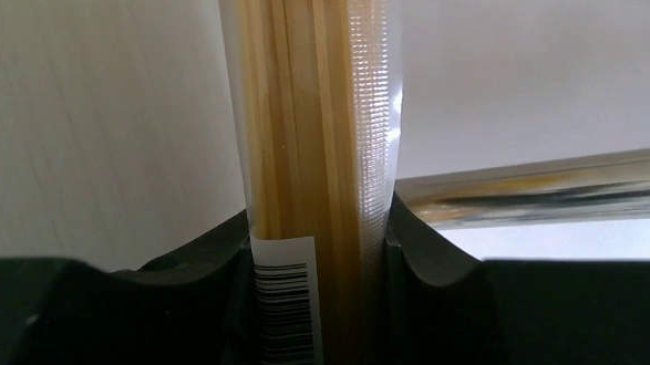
[request] Lateral shift needed to align the end effector with the shiny leg at (561, 185)?
[reply] right: 9.0 cm
[request] how much further does the gripper need to advance to be level with the shiny leg at (561, 185)
[reply] 1.3 cm
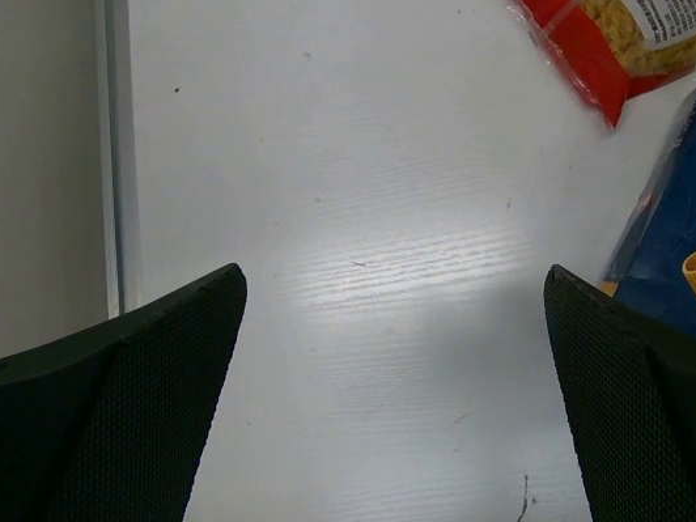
[request] Lateral shift needed to align the end effector with the metal strip at (111, 90)?
[reply] left: 25.2 cm
[request] how much further does the gripper need to advance to be level with the metal strip at (111, 90)
[reply] 27.1 cm
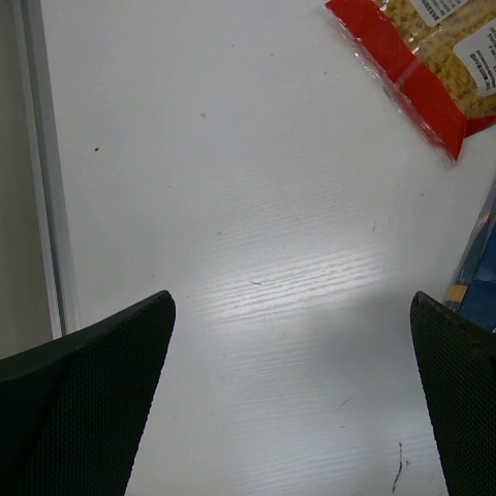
[request] Lateral shift needed to align the end effector with the raised rail at (40, 176)?
[reply] left: 26.7 cm
[request] how much further does the gripper need to advance to be level with the raised rail at (40, 176)
[reply] 23.7 cm
